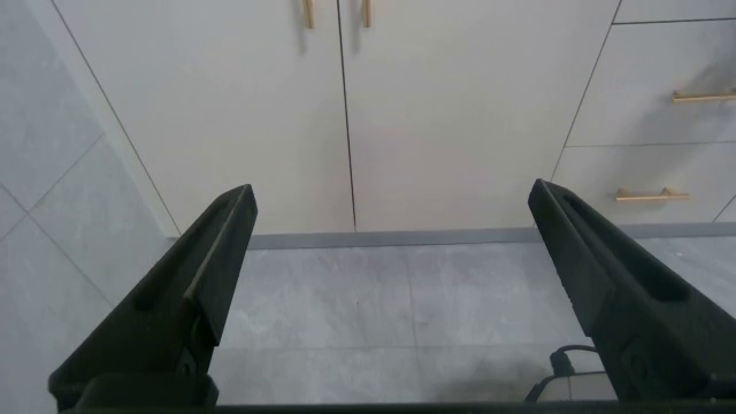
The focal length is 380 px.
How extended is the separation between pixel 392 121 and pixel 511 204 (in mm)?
337

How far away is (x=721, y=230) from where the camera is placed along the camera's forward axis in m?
0.923

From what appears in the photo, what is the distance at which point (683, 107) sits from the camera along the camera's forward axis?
2.092 ft

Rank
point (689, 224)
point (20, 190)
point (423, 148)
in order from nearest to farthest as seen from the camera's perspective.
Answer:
point (20, 190), point (423, 148), point (689, 224)

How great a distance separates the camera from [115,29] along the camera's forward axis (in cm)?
52.4

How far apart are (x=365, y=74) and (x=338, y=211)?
1.015 feet

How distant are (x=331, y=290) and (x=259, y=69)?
1.655 ft

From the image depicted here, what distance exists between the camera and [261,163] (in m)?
0.700

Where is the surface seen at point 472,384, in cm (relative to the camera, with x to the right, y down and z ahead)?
(20.2, 32.5, 69.6)

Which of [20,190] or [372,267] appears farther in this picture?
[372,267]

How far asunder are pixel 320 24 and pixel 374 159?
0.254 meters

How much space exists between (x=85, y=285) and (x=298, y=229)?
394 millimetres

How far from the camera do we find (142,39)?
1.756ft

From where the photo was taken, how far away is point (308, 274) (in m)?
0.901

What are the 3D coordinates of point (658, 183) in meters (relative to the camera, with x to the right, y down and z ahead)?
(0.613, -0.059, 0.764)

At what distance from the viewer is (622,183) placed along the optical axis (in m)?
0.761

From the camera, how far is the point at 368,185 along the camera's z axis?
748 mm

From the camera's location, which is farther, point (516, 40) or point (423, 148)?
point (423, 148)

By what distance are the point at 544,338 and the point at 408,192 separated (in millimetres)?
410

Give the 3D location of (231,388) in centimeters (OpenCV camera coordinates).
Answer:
(-25.0, 33.1, 69.6)

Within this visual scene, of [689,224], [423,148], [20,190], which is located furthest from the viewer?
[689,224]

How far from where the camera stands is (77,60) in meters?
0.554

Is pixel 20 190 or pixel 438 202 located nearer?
pixel 20 190
